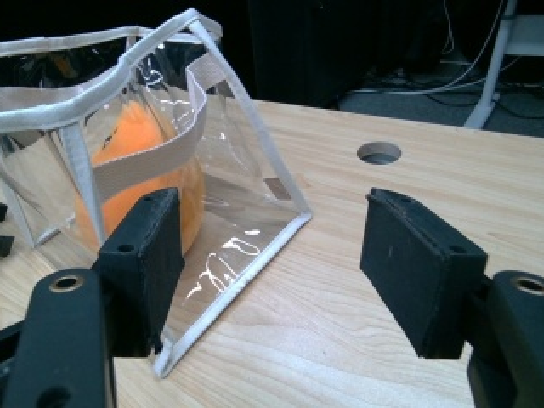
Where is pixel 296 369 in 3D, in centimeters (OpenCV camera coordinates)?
(1.7, 11.5, 25.7)

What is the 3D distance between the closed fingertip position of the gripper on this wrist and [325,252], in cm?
23.1

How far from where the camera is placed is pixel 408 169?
41.3cm

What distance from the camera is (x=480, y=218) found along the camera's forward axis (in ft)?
1.132

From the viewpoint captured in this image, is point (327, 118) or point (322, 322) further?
point (327, 118)

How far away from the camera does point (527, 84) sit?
1.831 m

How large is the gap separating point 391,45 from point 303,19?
2.413ft

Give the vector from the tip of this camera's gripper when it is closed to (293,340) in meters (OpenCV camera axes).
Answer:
(0.016, 0.094, 0.161)

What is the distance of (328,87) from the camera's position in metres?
1.773

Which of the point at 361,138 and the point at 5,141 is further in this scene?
the point at 361,138

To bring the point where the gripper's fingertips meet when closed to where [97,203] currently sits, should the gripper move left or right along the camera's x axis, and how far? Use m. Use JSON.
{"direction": "left", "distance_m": 0.089}

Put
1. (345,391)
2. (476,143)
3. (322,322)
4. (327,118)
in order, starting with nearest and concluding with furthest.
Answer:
1. (345,391)
2. (322,322)
3. (476,143)
4. (327,118)

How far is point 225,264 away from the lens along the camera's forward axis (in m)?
0.336

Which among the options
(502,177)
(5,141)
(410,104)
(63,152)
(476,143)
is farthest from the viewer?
(410,104)

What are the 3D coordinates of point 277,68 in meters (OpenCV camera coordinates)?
(0.024, -0.589, 1.616)

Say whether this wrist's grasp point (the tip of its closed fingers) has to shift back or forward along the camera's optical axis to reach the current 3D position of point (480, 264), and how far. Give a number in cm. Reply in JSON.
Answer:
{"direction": "back", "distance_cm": 3.9}

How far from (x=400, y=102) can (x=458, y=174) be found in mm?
1583

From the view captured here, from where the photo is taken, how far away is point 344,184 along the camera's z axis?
407 millimetres

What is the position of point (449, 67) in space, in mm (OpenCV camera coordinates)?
(883, -684, 1912)

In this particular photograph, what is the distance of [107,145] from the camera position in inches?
11.22

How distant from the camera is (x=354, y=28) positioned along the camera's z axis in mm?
1761

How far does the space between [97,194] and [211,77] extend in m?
0.160

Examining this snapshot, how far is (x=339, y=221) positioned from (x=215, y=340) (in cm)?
16.2

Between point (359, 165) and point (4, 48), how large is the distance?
1.204 ft

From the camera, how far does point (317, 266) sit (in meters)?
0.325

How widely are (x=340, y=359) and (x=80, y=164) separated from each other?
0.208 metres

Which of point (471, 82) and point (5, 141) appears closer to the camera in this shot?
point (5, 141)
